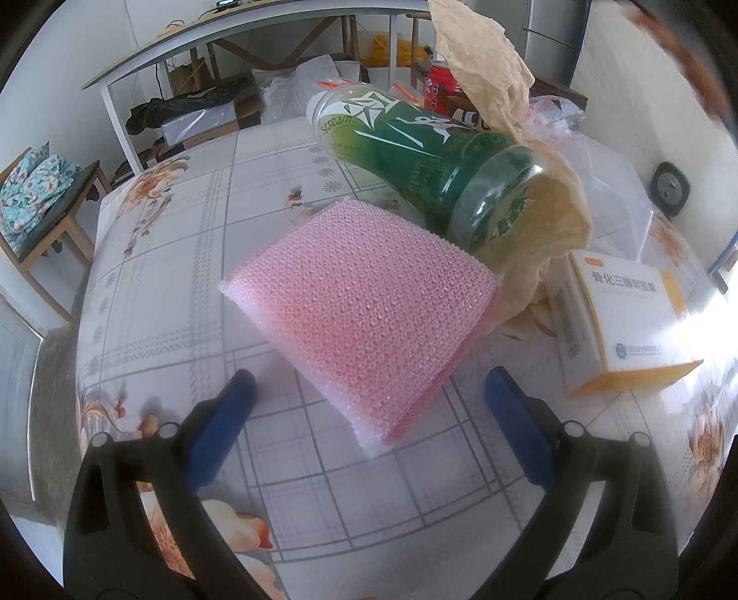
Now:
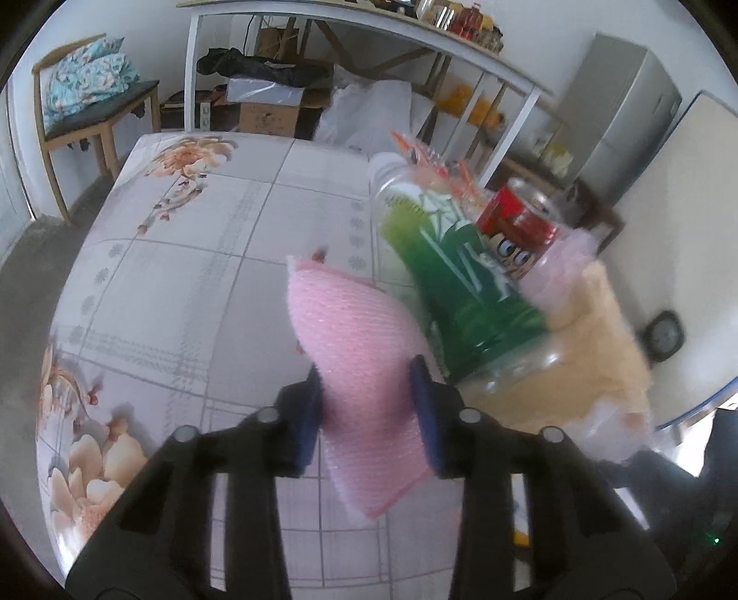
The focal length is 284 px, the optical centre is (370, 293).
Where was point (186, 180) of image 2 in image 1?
[153, 200]
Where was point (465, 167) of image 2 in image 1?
[400, 86]
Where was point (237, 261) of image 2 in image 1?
[221, 230]
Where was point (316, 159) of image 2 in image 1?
[263, 134]
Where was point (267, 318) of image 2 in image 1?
hidden
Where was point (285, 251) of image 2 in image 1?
[262, 205]
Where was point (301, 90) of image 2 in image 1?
[231, 105]
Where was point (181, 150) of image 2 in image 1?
[140, 184]
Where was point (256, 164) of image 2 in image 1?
[211, 160]
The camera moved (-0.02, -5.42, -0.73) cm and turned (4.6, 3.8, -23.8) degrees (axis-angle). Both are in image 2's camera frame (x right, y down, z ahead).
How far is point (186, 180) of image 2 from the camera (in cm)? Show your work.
In image 1: (153, 200)
Lens distortion: too large to triangulate
Depth by eye ≈ 23.1 cm
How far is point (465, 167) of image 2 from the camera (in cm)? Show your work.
In image 1: (400, 86)
Lens distortion: too large to triangulate
Depth by eye ≈ 36.1 cm
